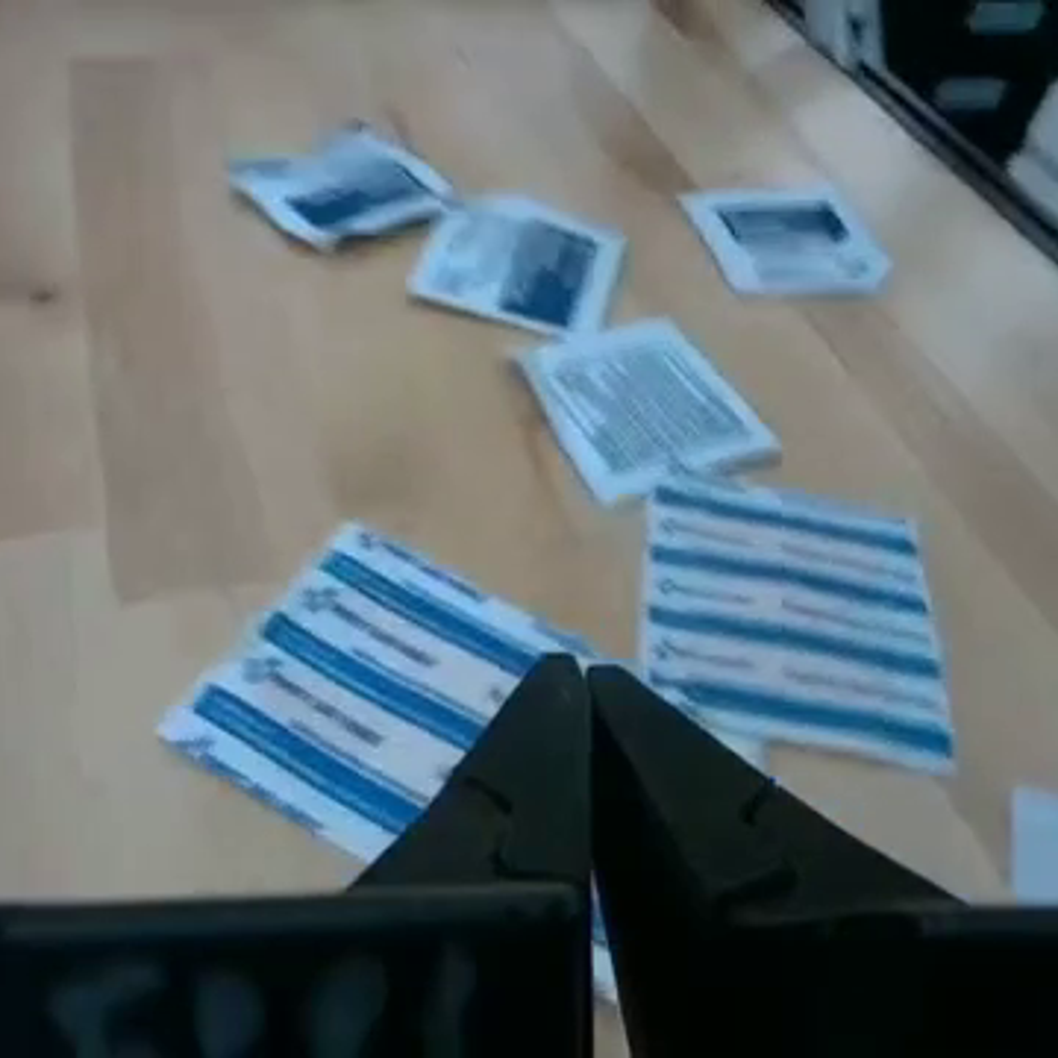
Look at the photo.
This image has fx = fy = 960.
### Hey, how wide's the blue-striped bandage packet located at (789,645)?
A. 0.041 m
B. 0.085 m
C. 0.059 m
C

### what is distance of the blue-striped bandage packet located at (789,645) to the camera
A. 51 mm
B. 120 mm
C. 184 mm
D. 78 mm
C

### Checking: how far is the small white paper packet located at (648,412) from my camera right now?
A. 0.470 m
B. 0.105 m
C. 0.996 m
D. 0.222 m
D

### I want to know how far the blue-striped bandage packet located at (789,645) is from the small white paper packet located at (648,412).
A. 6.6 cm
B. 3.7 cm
A

